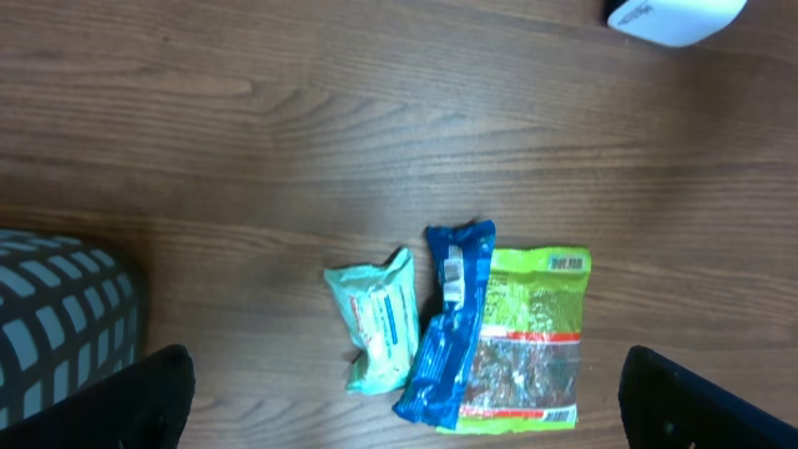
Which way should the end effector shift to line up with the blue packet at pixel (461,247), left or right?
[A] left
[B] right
B
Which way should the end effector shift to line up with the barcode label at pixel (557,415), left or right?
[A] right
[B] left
A
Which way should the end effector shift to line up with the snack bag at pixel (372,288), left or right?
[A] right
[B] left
B
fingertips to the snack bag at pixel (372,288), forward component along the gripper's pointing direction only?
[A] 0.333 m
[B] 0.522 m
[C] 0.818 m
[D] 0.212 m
D
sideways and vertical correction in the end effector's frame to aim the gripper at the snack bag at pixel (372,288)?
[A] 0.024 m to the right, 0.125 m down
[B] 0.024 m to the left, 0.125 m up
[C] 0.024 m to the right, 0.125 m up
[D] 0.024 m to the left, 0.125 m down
D
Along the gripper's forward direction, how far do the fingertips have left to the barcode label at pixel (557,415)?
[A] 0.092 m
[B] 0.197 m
B
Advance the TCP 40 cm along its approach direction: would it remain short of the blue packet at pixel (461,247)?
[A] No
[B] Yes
A
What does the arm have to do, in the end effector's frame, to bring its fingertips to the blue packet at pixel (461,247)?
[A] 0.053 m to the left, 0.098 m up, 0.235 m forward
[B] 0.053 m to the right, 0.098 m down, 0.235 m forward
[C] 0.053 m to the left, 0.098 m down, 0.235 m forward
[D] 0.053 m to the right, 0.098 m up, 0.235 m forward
B
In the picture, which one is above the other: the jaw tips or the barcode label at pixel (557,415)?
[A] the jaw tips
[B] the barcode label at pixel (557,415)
A
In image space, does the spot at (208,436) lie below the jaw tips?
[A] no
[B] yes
B
